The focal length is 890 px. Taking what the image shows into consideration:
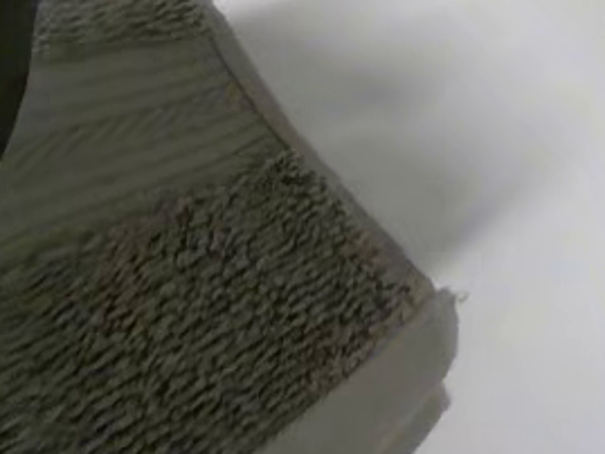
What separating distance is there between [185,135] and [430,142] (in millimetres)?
80

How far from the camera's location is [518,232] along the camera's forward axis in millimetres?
258

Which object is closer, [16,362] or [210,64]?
[16,362]

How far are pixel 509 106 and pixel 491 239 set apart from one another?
0.192 ft

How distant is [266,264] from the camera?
19.9 centimetres

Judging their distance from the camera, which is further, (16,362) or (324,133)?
(324,133)

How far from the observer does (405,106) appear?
0.841ft

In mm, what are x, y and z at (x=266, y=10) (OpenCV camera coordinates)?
(-10, -59, 241)

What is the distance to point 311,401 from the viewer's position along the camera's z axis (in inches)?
7.40

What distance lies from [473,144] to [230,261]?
0.335 ft

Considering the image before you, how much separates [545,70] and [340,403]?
171 millimetres

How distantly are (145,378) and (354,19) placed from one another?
0.14m

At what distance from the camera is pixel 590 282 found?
26.7 cm

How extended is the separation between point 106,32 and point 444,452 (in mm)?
122

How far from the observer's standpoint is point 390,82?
0.845ft

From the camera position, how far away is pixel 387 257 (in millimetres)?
222

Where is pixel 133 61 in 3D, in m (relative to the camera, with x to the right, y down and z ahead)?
(-0.038, -0.038, 0.206)

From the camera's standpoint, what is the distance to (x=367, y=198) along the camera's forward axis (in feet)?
0.75

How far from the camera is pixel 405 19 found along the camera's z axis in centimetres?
27.7

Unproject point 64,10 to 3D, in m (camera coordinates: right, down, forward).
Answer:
(-0.052, -0.048, 0.201)
